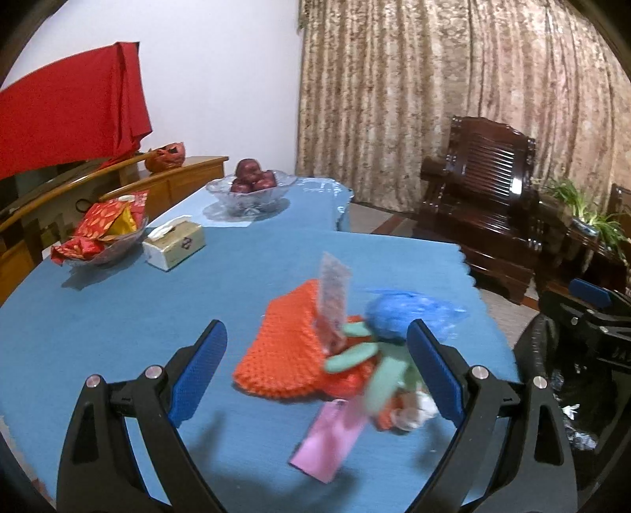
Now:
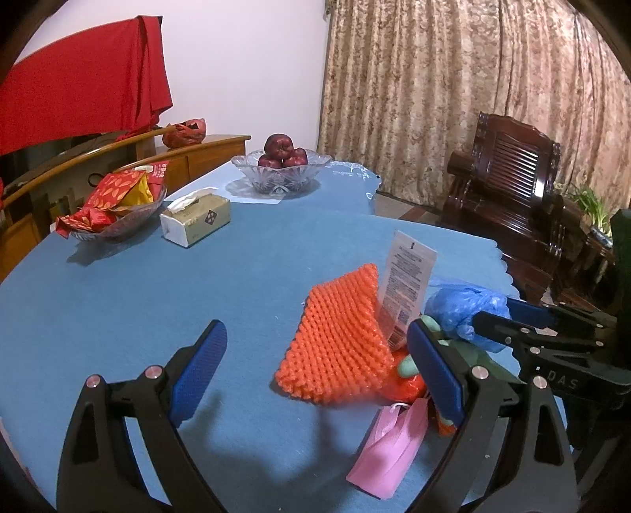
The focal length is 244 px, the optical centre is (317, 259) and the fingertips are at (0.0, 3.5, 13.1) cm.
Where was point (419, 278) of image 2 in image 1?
[343, 290]
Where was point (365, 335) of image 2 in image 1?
[305, 340]
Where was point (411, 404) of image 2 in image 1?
[349, 400]
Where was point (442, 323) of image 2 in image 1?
[375, 327]
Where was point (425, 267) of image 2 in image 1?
[345, 282]
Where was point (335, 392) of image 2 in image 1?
[281, 388]
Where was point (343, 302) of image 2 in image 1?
[291, 313]
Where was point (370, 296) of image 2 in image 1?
[310, 307]
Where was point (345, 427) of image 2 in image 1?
[291, 419]
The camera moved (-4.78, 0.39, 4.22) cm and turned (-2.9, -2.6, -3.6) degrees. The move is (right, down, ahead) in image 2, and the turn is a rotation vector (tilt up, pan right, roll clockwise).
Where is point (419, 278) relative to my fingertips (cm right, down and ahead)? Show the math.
Match in image 1: (343, 290)
Lens distortion: too large to triangulate
Depth: about 17.0 cm
Right of the camera: about 7.6 cm
Down from the camera: about 1.4 cm
Offset = (right, down, depth) - fingertips = (7.6, 1.4, 17.0) - (0.0, 3.5, 13.1) = (7.6, -2.1, 3.9) cm
Between the fingers? no
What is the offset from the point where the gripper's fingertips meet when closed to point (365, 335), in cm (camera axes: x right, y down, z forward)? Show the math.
Match in image 1: (305, 340)
Lens distortion: too large to triangulate
Depth: about 19.0 cm
Right of the camera: about 3.9 cm
Down from the camera: about 6.2 cm
Offset = (right, down, depth) - fingertips = (3.9, 6.2, 19.0) - (0.0, 3.5, 13.1) = (3.9, 2.7, 5.9) cm
Between the fingers? no
